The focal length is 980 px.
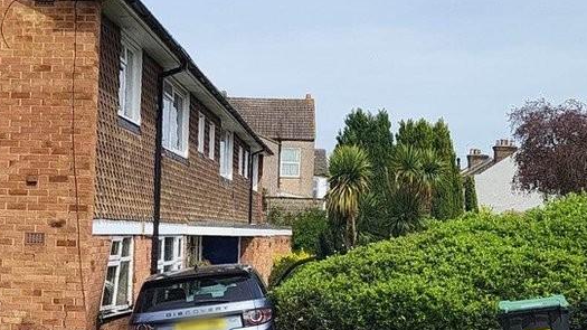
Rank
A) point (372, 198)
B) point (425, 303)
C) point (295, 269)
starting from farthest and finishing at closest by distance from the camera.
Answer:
point (372, 198) → point (295, 269) → point (425, 303)

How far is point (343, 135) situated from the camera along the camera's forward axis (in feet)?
177

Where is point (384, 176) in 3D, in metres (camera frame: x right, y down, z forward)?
(3.84, 0.48, 41.63)

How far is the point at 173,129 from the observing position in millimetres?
15461

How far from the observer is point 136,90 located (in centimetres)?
1252

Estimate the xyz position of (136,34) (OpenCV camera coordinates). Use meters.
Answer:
(-1.92, -1.60, 12.02)

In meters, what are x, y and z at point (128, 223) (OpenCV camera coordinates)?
(-1.99, 0.70, 11.73)

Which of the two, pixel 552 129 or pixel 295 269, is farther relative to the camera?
pixel 552 129

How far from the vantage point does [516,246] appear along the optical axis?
9.88 meters

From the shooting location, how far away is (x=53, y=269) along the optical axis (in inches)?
396

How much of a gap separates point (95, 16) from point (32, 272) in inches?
108

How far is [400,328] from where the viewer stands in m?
9.34

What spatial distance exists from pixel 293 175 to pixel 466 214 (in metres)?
38.1

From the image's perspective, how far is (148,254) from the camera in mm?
13308

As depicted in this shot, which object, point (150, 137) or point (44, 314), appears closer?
point (44, 314)

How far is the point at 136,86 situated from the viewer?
1253cm

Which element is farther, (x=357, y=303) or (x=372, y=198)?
(x=372, y=198)

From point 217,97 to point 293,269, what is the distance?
5664 mm

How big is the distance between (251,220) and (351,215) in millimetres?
4122

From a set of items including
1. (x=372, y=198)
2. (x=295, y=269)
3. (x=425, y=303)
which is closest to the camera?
(x=425, y=303)

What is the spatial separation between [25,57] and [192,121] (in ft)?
23.3

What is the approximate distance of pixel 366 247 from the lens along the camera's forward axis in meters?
10.7

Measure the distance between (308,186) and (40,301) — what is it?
39.5m
